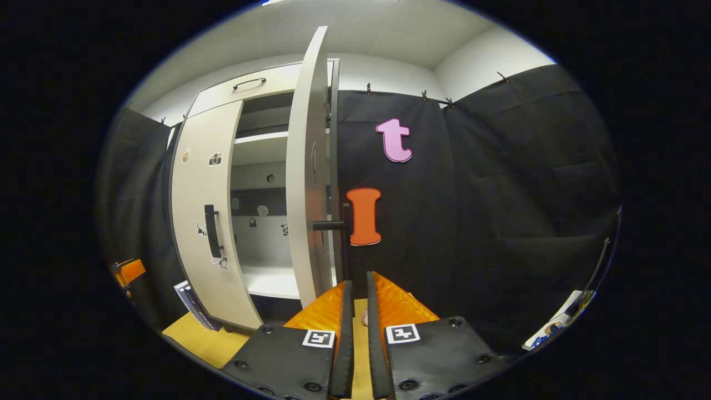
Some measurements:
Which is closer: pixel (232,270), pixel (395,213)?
pixel (232,270)
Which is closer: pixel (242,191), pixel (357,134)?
pixel (242,191)
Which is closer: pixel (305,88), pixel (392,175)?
pixel (305,88)
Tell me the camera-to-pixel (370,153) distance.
33.0 in
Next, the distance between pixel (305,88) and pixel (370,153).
29.7 in
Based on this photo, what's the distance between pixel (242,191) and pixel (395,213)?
27.2 in
